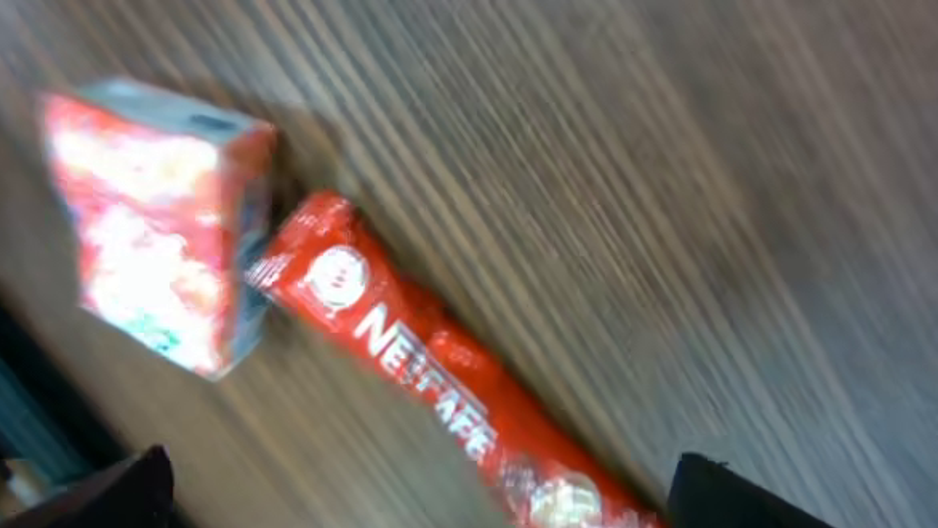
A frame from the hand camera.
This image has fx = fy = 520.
The axial distance from the jaws to the red Nescafe stick packet near (442, 402) is 3.9 centimeters.
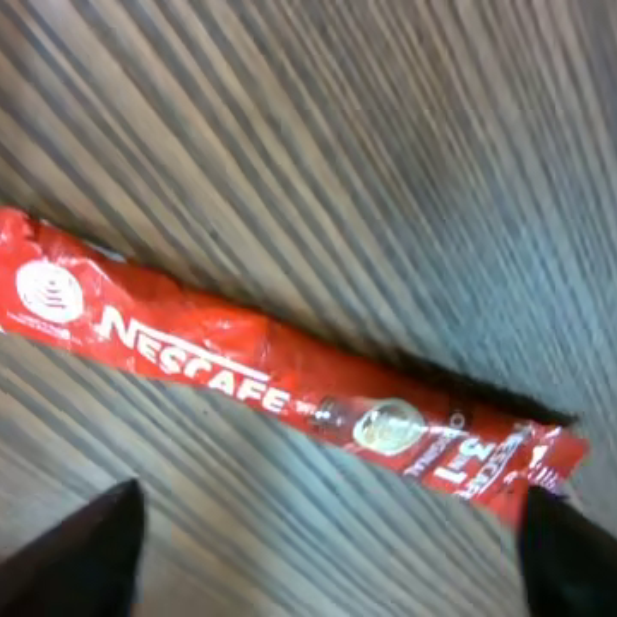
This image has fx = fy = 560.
The axial distance from the jaws to the red Nescafe stick sachet is 4.3 centimeters.
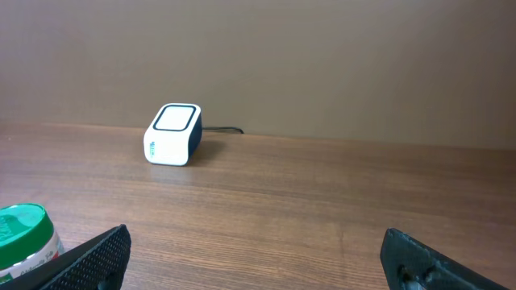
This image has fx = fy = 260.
The axial distance from the jaws to the white scanner near (172, 134) is 37.6 centimeters.
